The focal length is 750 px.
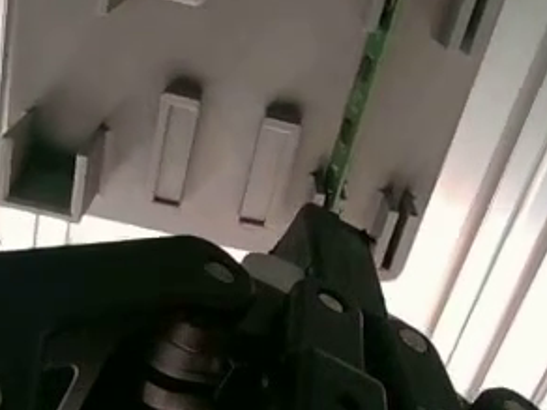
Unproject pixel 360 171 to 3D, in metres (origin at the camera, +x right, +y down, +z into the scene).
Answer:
(0.042, -0.016, 0.366)

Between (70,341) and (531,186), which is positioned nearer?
(70,341)

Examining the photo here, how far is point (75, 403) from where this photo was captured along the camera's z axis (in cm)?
10.0

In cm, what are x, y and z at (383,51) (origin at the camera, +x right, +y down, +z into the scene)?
(4.6, -6.3, 32.0)

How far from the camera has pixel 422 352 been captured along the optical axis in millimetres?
129

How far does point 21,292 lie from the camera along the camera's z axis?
9.1 cm

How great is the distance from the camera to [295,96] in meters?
0.35

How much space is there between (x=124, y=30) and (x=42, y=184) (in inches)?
3.13

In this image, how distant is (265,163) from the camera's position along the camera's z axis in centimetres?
35.5

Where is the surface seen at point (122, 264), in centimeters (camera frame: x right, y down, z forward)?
(-2.2, 0.9, 10.7)

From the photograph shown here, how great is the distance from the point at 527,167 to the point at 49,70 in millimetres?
234

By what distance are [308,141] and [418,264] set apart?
3.66 inches

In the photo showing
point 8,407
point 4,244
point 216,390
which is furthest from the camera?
point 4,244

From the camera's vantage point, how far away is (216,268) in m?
0.12

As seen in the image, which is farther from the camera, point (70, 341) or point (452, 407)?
point (452, 407)

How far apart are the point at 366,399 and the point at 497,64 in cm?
28.6

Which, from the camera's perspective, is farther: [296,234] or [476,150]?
[476,150]

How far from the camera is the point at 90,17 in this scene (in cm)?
34.0

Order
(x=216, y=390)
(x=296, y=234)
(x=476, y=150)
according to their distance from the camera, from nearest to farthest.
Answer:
(x=216, y=390) < (x=296, y=234) < (x=476, y=150)

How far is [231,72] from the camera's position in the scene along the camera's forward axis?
13.68 inches

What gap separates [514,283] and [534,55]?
0.12m

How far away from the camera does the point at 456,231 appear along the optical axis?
0.39 m
